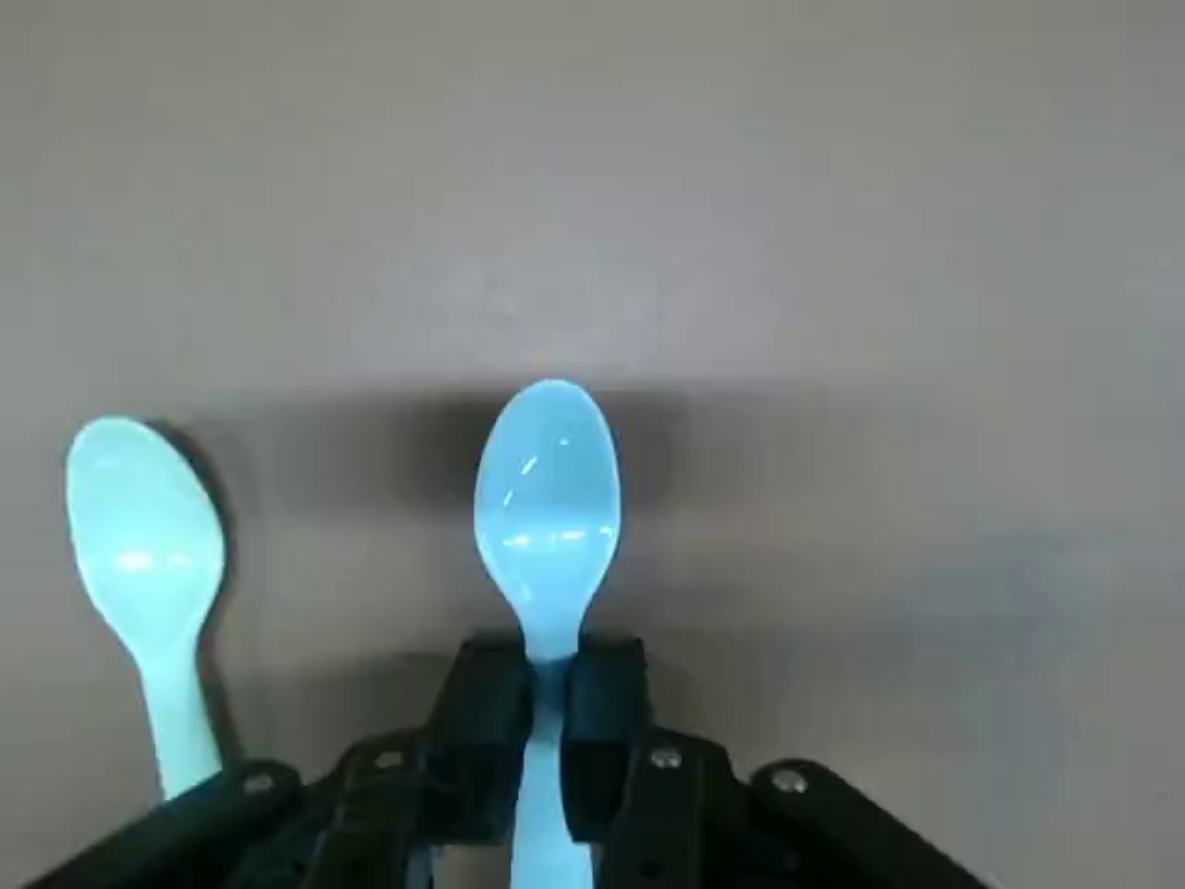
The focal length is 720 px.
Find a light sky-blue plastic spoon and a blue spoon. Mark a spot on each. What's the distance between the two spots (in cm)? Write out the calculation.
Light sky-blue plastic spoon: pixel (145, 532), depth ≈ 15.7 cm
Blue spoon: pixel (528, 526), depth ≈ 15.1 cm
Difference across the image ≈ 8.6 cm
Depth difference = 15.7 - 15.1 = 0.6 cm
Total distance = √(difference across the image² + depth difference²) = √(8.6² + 0.6²) = 8.6 cm
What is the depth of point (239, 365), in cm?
16.3
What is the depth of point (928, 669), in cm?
17.6
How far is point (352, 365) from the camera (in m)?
0.164
